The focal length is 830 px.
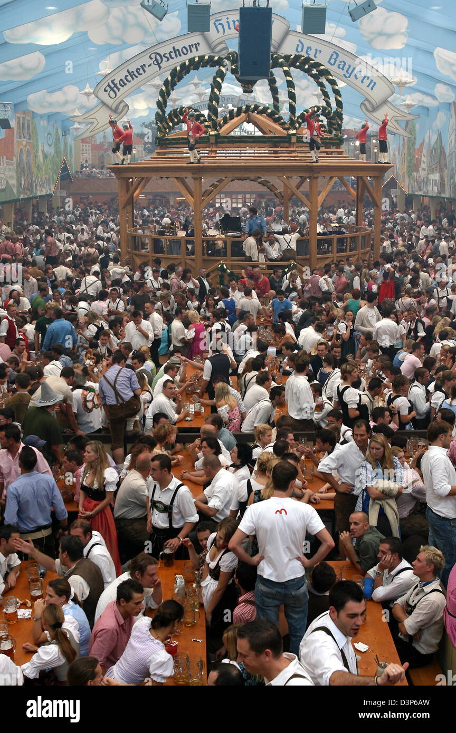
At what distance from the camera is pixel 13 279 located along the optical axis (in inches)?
608

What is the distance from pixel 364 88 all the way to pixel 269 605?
20402mm

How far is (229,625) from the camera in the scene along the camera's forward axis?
5.42 metres

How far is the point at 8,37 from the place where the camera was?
80.6 ft

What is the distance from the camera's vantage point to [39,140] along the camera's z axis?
121 feet

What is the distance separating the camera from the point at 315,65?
69.3 feet

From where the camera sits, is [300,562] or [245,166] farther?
[245,166]

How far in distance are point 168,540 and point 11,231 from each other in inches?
848

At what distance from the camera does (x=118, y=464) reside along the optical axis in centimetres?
839

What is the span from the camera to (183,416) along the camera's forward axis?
874 cm

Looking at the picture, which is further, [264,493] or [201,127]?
[201,127]

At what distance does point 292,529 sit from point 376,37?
94.1ft

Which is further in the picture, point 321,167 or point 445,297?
point 321,167

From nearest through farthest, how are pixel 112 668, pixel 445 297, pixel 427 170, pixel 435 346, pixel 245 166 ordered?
pixel 112 668
pixel 435 346
pixel 445 297
pixel 245 166
pixel 427 170

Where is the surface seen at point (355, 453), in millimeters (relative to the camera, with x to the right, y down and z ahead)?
(1002, 682, 6520)

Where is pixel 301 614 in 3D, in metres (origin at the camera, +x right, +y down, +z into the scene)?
(0.44, 1.48, 4.95)

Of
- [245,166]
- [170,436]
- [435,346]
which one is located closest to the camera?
[170,436]

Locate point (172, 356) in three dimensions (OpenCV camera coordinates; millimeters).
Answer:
(-660, -123, 9922)

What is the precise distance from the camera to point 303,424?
328 inches

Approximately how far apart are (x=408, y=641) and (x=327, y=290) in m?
9.98

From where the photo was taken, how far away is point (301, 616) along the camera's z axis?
4949 millimetres

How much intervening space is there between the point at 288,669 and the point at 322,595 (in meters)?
1.90

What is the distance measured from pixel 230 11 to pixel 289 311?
611 inches
